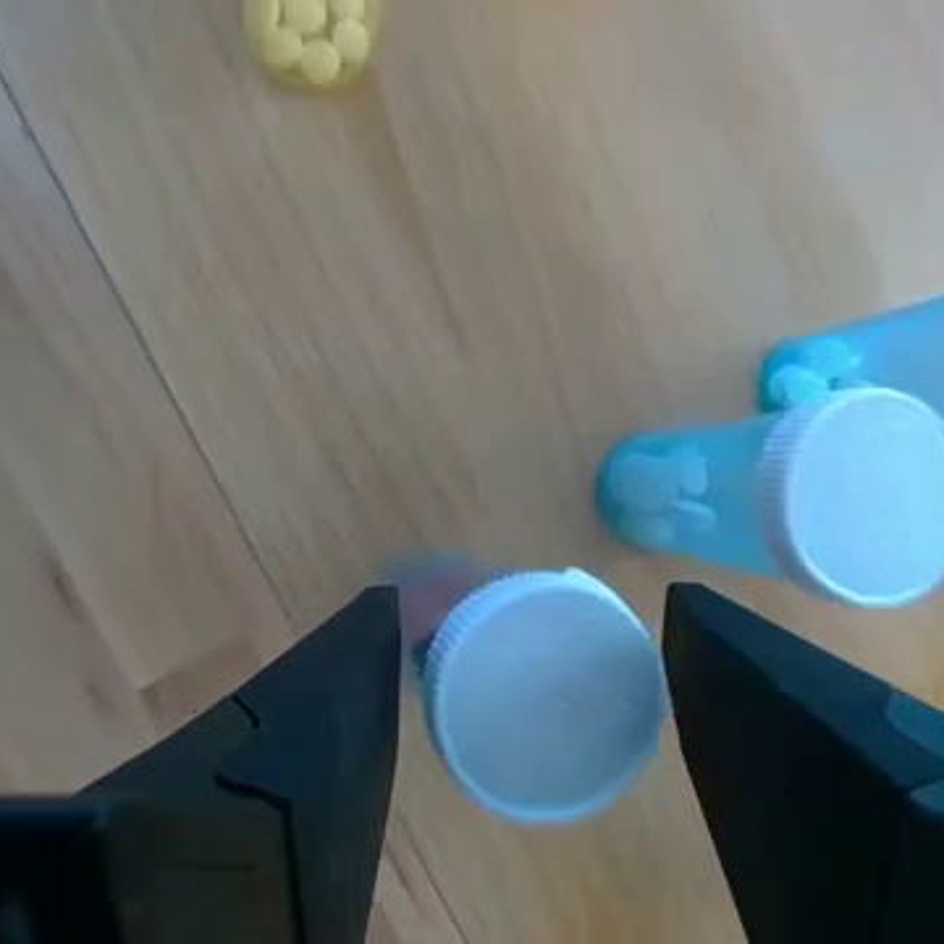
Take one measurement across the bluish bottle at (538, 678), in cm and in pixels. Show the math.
Actual size ≈ 2.7 cm
Edges: (427, 707), (658, 648)
Size in the image = √((658 - 427)² + (707 - 648)²) = 238 px
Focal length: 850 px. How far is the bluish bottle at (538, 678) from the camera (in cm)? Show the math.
Depth = focal length · actual size / size in the image = 850 · 2.7 / 238 = 9.6 cm
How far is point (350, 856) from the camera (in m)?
0.077
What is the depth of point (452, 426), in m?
0.151
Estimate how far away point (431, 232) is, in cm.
15.0
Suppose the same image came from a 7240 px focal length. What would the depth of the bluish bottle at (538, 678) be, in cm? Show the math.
Depth = focal length · actual size / size in the image = 7240 · 2.7 / 238 = 82.1 cm
